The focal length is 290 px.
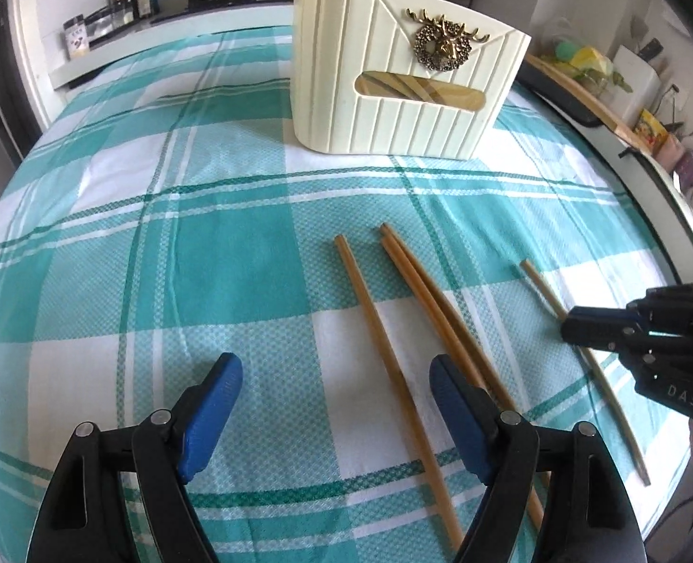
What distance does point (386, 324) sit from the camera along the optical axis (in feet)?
0.442

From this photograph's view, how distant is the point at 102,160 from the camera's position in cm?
17.1

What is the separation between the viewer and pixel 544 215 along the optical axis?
0.664 feet

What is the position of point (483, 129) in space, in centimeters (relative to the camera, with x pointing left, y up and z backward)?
(-10.8, 11.9, -18.9)

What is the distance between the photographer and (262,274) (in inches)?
5.49

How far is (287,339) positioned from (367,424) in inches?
1.98

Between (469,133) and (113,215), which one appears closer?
(113,215)

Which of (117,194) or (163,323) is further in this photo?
(117,194)

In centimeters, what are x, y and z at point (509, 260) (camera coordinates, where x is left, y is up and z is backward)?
(-10.5, 1.3, -16.8)

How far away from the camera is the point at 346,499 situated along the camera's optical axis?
93 mm

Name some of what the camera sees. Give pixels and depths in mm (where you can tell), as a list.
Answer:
- wooden-edged board (574, 91)
- cream ribbed utensil holder (404, 77): 147 mm

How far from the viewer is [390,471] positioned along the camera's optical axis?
0.333 ft

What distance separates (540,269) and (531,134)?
0.236 m

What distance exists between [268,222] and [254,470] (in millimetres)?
125

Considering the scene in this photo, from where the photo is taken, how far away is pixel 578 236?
199 mm

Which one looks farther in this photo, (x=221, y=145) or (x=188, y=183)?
(x=221, y=145)

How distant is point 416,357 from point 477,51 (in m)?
0.188

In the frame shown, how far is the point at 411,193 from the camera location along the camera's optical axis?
0.183m
